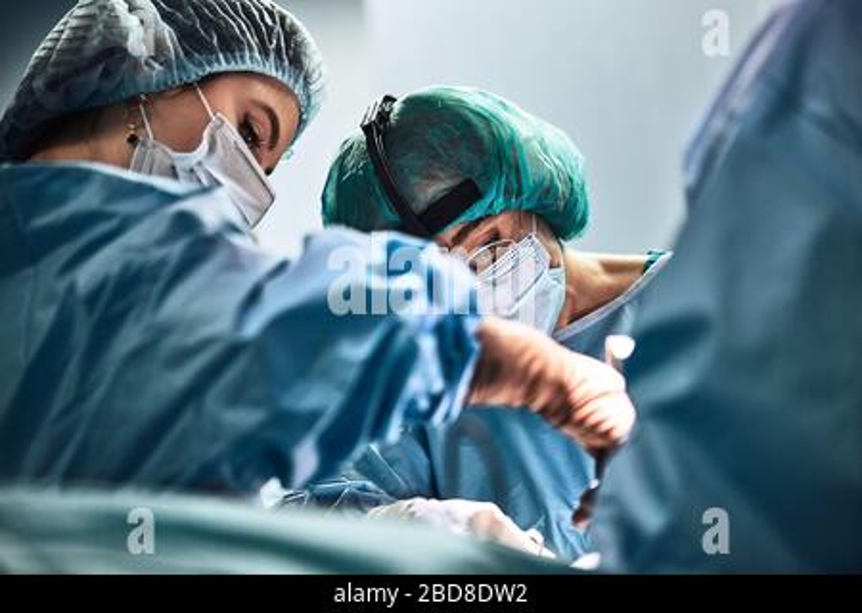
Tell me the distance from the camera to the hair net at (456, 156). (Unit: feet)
Maybe 5.8 ft.
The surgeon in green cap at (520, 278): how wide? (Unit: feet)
It's about 1.4 ft across.
